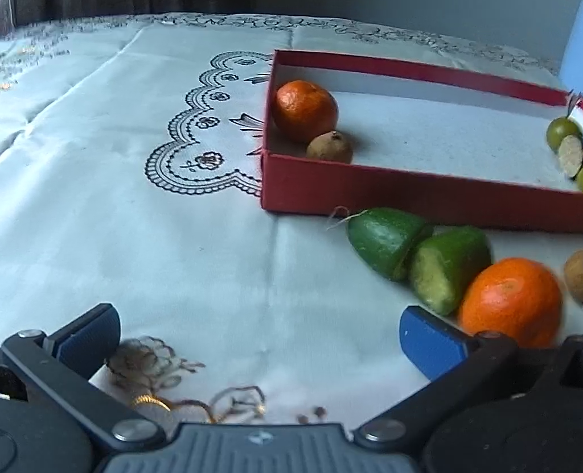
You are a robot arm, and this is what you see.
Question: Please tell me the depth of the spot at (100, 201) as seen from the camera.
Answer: I'd estimate 22 centimeters.

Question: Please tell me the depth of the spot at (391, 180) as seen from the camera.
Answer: I'd estimate 20 centimeters.

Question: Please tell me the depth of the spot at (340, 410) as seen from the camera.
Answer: I'd estimate 14 centimeters.

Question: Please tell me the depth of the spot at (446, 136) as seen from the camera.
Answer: I'd estimate 31 centimeters.

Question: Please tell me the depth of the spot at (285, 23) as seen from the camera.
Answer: I'd estimate 57 centimeters.

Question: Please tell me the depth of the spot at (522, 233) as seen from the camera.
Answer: I'd estimate 23 centimeters.

